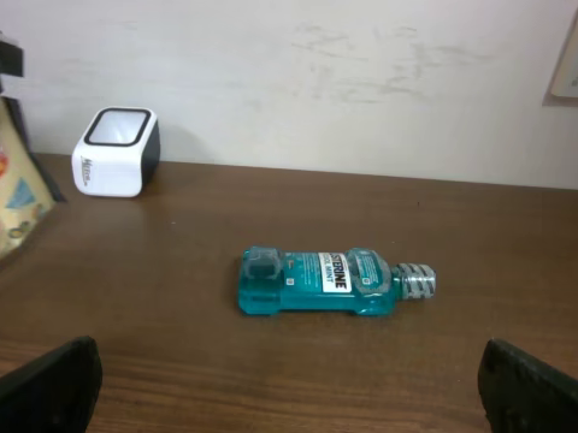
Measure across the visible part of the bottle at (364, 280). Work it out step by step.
Real span ≈ 17.4 cm
Edge pixels: (240, 280), (435, 280)
Apparent span = 435 - 240 = 195 px
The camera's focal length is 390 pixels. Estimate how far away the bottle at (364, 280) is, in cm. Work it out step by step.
Distance = focal length × real span / apparent span = 390 × 17.4 / 195 = 34.8 cm
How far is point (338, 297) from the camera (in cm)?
32.8
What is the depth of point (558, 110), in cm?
56.0
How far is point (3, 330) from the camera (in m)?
0.314
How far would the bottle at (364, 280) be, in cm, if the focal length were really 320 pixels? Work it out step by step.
Distance = focal length × real span / apparent span = 320 × 17.4 / 195 = 28.6 cm
